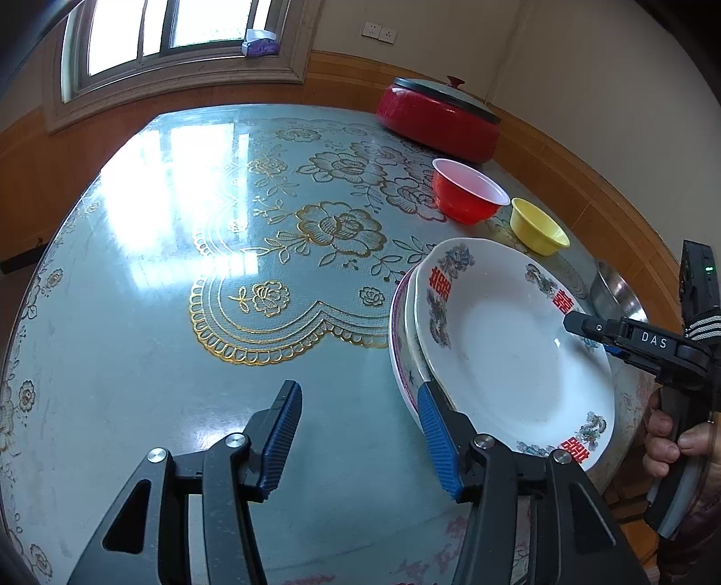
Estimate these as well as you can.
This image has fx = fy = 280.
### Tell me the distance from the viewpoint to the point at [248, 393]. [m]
0.153 m

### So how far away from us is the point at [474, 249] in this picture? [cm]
21.0 cm

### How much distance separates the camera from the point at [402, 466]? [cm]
14.8 cm

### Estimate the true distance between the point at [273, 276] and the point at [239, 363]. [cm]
7.9 cm

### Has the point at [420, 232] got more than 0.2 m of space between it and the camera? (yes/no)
yes

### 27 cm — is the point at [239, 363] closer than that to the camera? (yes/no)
yes

